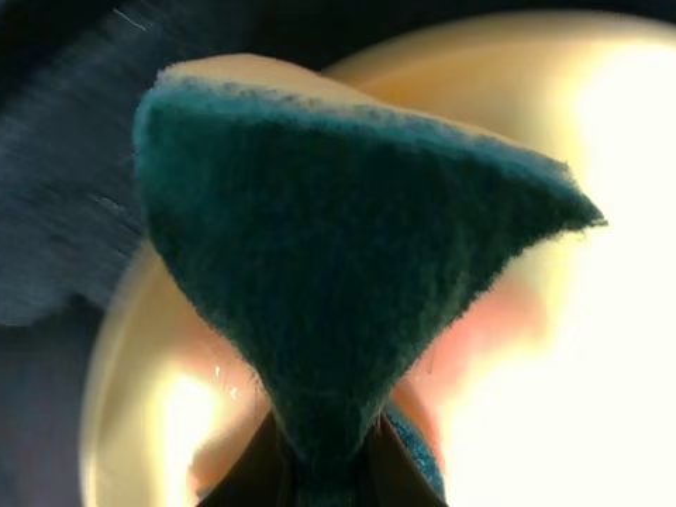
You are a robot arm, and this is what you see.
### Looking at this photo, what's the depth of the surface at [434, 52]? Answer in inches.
Around 4.0 in.

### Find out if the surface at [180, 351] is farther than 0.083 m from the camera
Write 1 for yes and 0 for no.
1

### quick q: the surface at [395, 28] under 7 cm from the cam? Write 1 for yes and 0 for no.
0

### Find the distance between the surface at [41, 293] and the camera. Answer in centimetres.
Around 10.4 cm.

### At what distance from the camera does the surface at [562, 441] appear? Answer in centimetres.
Around 11.9 cm.

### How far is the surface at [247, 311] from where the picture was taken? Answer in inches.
Around 2.7 in.

